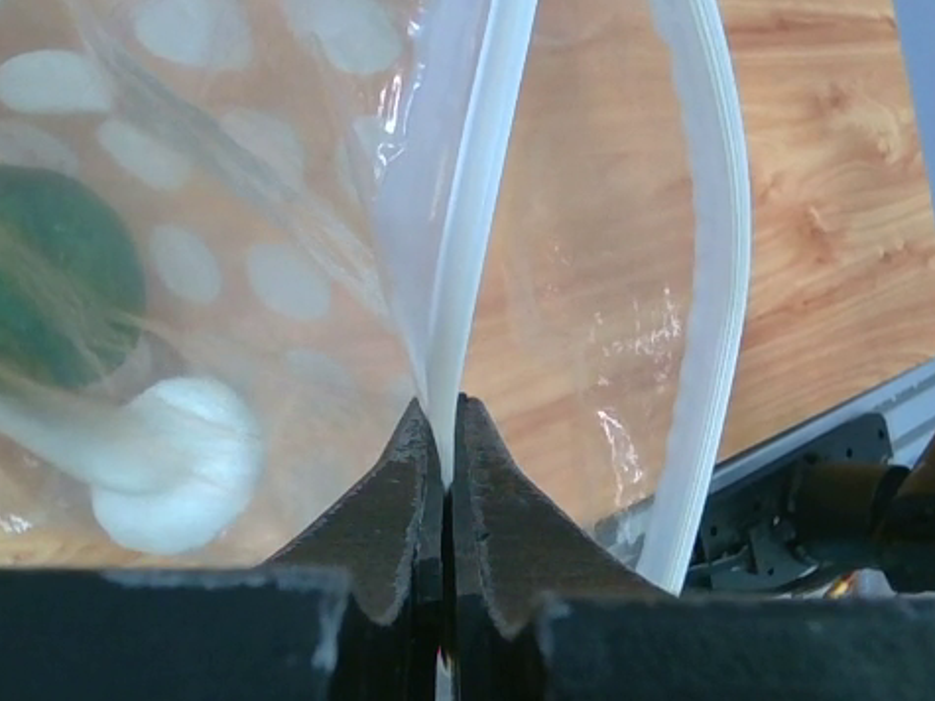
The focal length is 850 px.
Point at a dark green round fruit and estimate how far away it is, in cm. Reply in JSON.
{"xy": [20, 276], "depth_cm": 27.0}
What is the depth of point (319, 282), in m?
0.295
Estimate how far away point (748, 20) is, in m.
0.549
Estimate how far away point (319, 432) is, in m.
0.297
